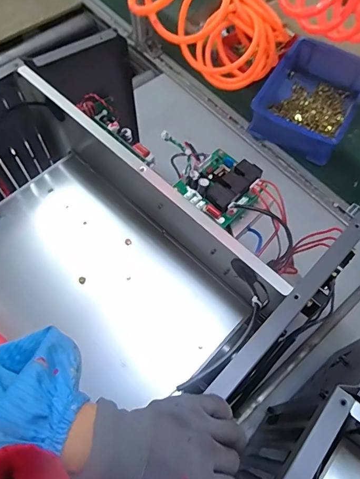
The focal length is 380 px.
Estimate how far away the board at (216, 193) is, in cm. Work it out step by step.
Edge pixels: (179, 177), (260, 177)
Real size ≈ 10.9 cm
Size in pixels = 260 - 179 = 81 px
Depth = focal length * real size / size in pixels = 380 * 10.9 / 81 = 51.1 cm
